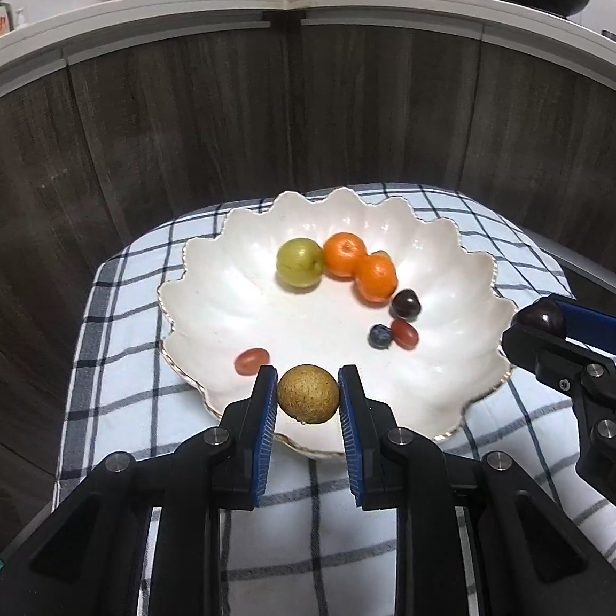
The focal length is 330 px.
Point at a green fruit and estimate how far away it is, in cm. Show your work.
Location: (299, 262)
Edge pixels: (300, 237), (300, 290)
Span in pixels = 290 - 237 = 53 px
Actual span ≈ 5.1 cm
Depth = focal length × actual span / span in pixels = 330 × 5.1 / 53 = 31.8 cm
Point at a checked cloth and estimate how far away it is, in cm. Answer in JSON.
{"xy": [114, 334], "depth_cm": 29.1}
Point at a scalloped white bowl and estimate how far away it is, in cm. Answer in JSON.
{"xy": [204, 270], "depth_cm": 29.3}
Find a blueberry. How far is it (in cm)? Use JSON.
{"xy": [381, 335], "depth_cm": 26.9}
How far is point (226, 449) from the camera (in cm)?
7.5
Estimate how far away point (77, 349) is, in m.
0.27
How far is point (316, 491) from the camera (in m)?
0.20
